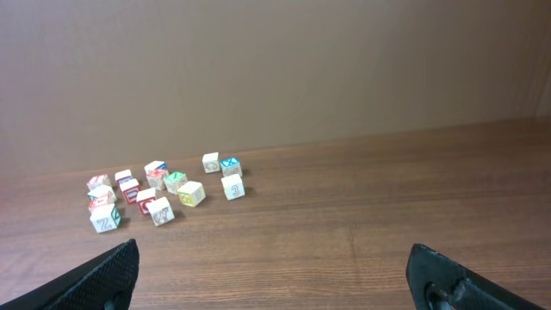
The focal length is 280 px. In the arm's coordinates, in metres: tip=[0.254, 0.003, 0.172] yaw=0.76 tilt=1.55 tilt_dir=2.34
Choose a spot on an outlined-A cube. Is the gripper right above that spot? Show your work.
Outlined-A cube: at (146, 198)
Spot straight below the gripper: below the picture
Gap right in the picture ≈ -0.235 m
Gap up in the picture ≈ 0.307 m
Picture right, in the arm's axes = (cos(yaw), sin(yaw)) = (cos(0.76), sin(0.76)) = (0.725, 0.689)
Picture up, in the arm's axes = (-sin(yaw), cos(yaw)) = (-0.689, 0.725)
Move = gap right × picture right + gap up × picture up = -0.235 × (0.725, 0.689) + 0.307 × (-0.689, 0.725) = (-0.382, 0.061) m
Goal = tip + move = (0.254, 0.003) + (-0.382, 0.061) = (-0.128, 0.064) m
Distance to move = √((-0.382)² + 0.061²) = 0.387 m
Lined up (within 0.02 m)? 0.387 ≥ 0.02, so no
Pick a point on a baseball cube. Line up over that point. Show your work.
Baseball cube: at (190, 192)
Spot straight below the gripper: below the picture
Gap right in the picture ≈ -0.163 m
Gap up in the picture ≈ 0.315 m
Picture right, in the arm's axes = (cos(yaw), sin(yaw)) = (cos(0.76), sin(0.76)) = (0.725, 0.689)
Picture up, in the arm's axes = (-sin(yaw), cos(yaw)) = (-0.689, 0.725)
Move = gap right × picture right + gap up × picture up = -0.163 × (0.725, 0.689) + 0.315 × (-0.689, 0.725) = (-0.335, 0.116) m
Goal = tip + move = (0.254, 0.003) + (-0.335, 0.116) = (-0.081, 0.119) m
Distance to move = √((-0.335)² + 0.116²) = 0.355 m
Lined up before the move (within 0.02 m)? 0.355 ≥ 0.02, so no
